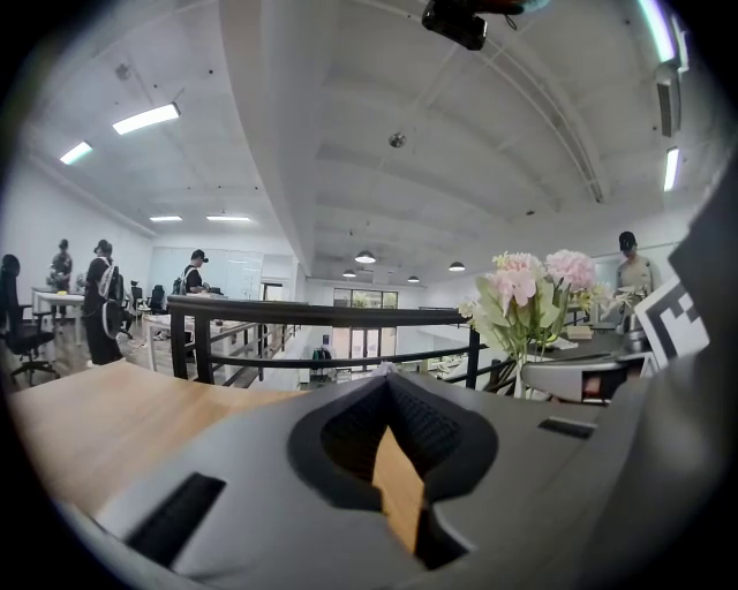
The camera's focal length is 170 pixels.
Say whether the point at column 298, row 247 sits closer to the lens than the point at column 424, row 314 does.

no

What is the depth value of the point at column 336, row 145?

About 2.29 meters from the camera.

Report the depth value at the point at column 240, row 198.

It's 3.35 meters away.

How much more distant from the viewpoint is the point at column 419, row 297 than the point at column 326, row 189?

Something like 3.04 meters.

8 meters: is the point at column 507, row 201 farther than that from the camera?

no

